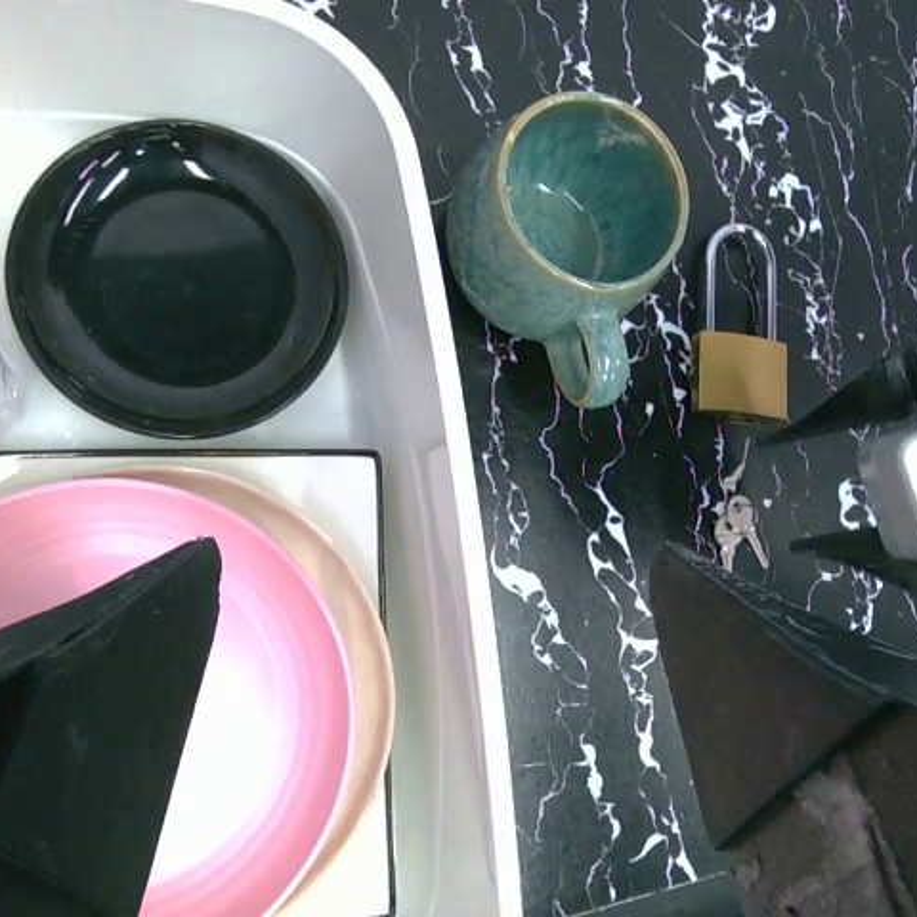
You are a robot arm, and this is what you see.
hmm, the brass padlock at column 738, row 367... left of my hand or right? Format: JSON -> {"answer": "right"}
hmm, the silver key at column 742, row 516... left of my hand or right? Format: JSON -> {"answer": "right"}
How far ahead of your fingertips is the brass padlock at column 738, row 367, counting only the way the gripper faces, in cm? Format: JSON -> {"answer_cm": 23.0}
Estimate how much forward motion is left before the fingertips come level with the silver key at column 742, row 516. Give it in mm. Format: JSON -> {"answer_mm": 172}
